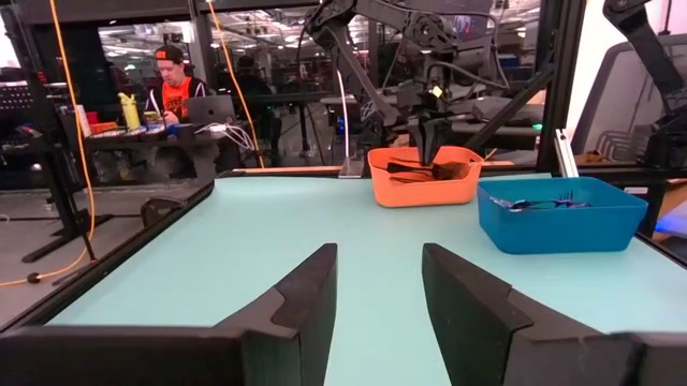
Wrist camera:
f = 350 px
the spot at (247, 55) observed depth = 3.4 m.
the spot at (496, 115) observed depth = 0.7 m.
the spot at (31, 178) observed depth = 3.6 m.
the spot at (410, 253) observed depth = 0.5 m.
